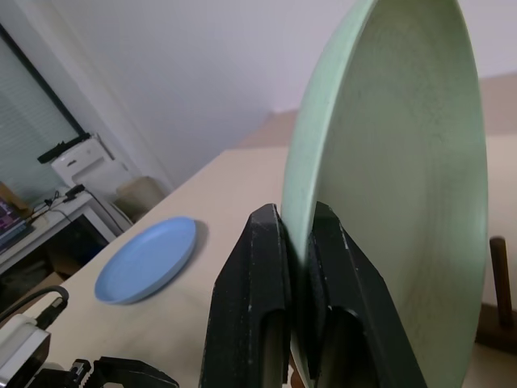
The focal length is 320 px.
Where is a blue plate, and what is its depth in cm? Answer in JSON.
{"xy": [140, 259], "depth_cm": 58.3}
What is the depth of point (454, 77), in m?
0.169
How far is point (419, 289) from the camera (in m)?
0.176
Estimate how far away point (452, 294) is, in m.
0.176
